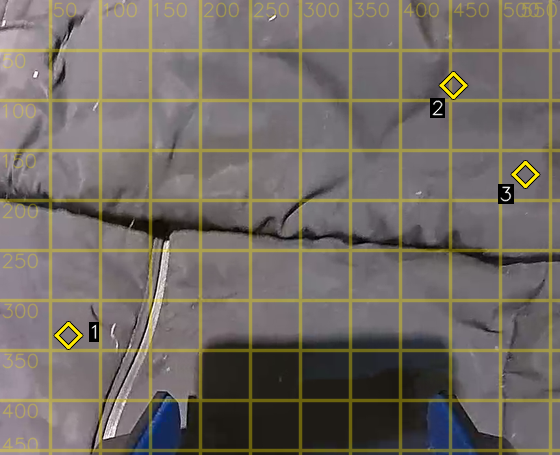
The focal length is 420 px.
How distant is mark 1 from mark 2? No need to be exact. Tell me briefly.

Estimated: 0.27 m.

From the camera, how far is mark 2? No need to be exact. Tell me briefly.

0.19 m or so.

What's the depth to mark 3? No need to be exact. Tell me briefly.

About 0.17 m.

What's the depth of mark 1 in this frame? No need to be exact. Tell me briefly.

The depth is 0.25 m.

